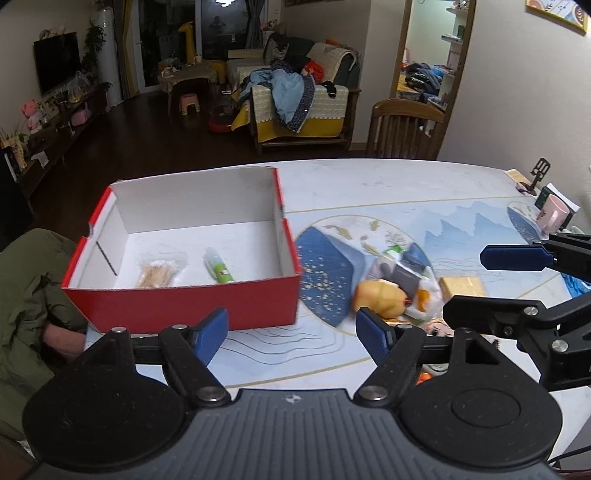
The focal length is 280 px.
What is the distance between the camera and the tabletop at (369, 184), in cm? 58.5
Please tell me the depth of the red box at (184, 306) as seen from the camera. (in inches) 10.5
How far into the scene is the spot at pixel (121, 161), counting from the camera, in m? 1.991
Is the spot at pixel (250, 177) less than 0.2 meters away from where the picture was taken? Nope.
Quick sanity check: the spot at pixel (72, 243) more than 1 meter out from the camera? Nope.
